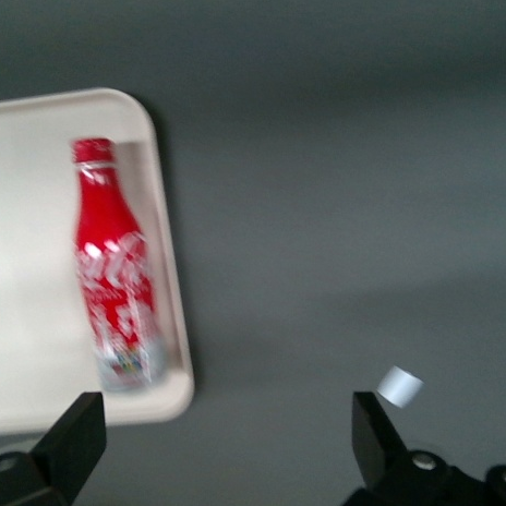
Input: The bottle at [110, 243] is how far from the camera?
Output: Approximately 29.6 centimetres.
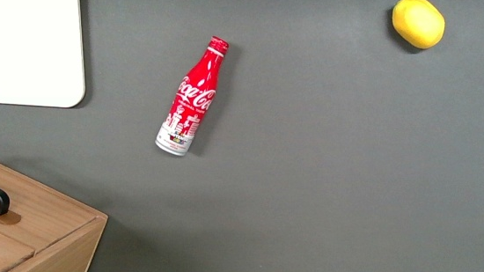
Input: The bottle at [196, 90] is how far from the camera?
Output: Approximately 49.4 centimetres.
